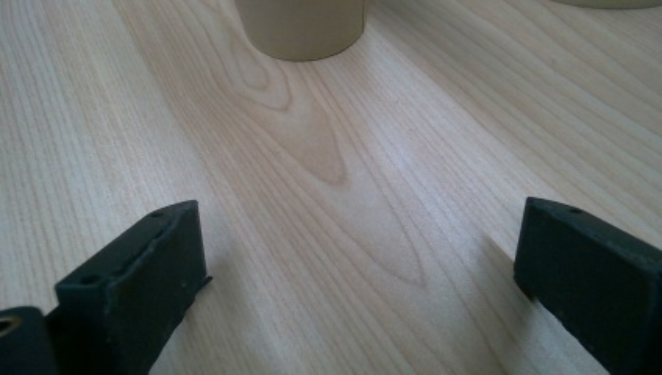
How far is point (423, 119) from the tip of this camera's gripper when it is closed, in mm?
41

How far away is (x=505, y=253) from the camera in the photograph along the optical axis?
9.9 centimetres

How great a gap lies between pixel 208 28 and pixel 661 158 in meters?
0.177

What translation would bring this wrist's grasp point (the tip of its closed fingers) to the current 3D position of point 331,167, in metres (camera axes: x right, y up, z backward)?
(-0.008, 0.013, -0.001)

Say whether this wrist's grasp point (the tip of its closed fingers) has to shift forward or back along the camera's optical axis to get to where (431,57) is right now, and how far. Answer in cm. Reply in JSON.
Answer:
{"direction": "forward", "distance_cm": 2.5}

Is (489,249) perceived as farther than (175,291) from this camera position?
Yes

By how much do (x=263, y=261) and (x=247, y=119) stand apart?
5.3 centimetres

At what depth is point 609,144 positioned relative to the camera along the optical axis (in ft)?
0.386

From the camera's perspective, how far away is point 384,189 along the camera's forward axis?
109mm

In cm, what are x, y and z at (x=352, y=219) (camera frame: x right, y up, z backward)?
(0.7, -1.0, -10.4)

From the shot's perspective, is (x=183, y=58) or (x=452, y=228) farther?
(x=183, y=58)

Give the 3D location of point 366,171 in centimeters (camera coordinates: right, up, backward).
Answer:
(1.2, 0.5, -11.2)

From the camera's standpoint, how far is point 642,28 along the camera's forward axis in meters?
0.145

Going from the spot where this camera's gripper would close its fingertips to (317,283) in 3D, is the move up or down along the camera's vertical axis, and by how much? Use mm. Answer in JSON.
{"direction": "down", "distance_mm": 21}

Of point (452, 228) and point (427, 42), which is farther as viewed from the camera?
point (427, 42)

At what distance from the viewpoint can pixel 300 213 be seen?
0.346ft

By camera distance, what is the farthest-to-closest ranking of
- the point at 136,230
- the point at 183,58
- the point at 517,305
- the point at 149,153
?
the point at 183,58
the point at 149,153
the point at 517,305
the point at 136,230

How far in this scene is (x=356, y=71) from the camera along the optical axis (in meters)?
0.134

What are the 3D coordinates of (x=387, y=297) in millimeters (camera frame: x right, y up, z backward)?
(16, -30, -94)

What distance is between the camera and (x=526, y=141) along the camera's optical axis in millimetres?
118

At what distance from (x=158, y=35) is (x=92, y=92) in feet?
0.120

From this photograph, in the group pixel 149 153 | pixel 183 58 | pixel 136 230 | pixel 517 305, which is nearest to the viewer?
pixel 136 230

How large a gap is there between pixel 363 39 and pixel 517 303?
11.3 centimetres

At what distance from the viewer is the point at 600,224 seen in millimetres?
67

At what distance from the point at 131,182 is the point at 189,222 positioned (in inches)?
1.97

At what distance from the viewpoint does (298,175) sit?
0.366ft

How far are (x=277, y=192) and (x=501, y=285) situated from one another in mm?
72
